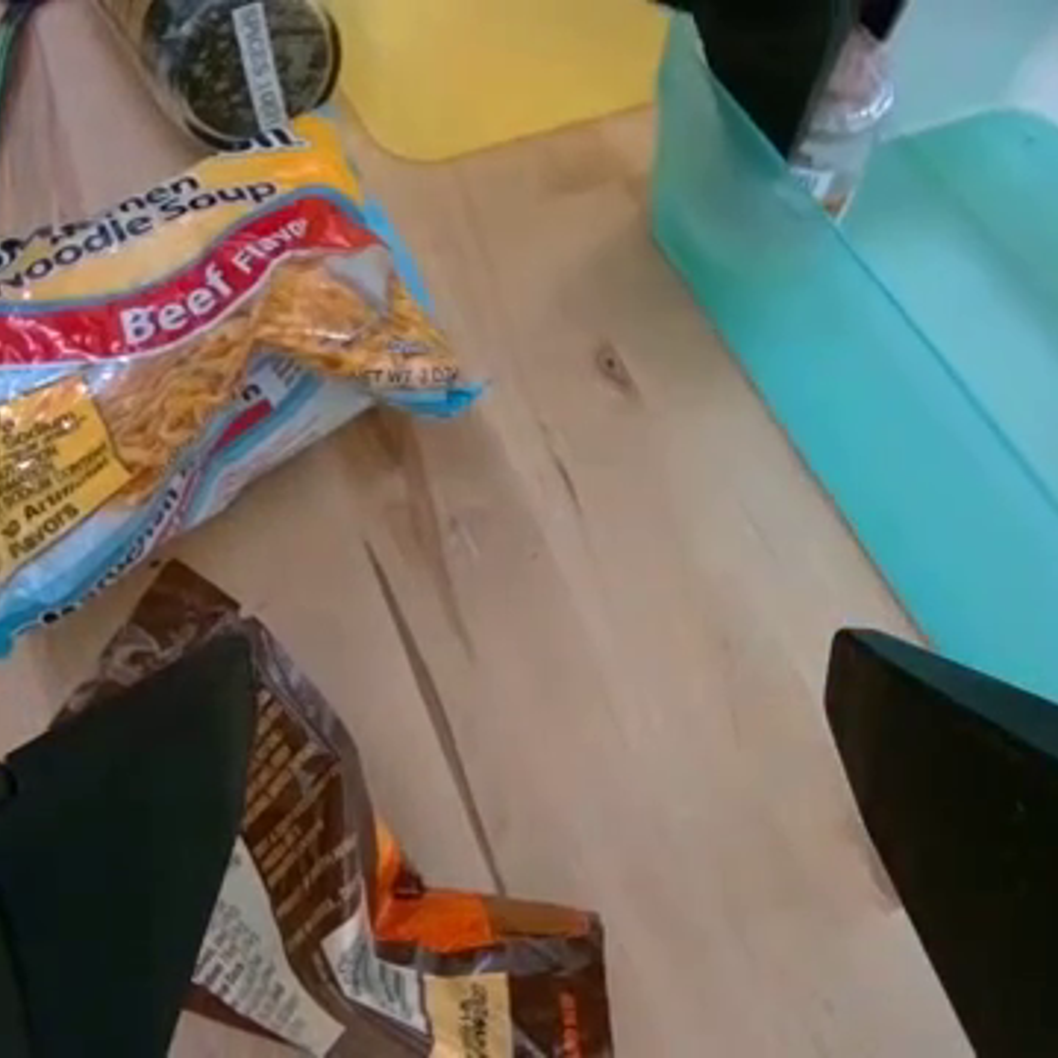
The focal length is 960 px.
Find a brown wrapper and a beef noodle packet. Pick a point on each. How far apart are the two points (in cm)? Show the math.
Brown wrapper: pixel (324, 880), depth ≈ 15.9 cm
Beef noodle packet: pixel (142, 371), depth ≈ 20.5 cm
Offset across the image ≈ 10.3 cm
Depth offset = 20.5 − 15.9 = 4.6 cm
Distance = √(offset across the image² + depth offset²) = √(10.3² + 4.6²) = 11.3 cm
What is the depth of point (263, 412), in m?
0.221
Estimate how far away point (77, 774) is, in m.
0.072
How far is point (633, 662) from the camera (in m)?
0.232
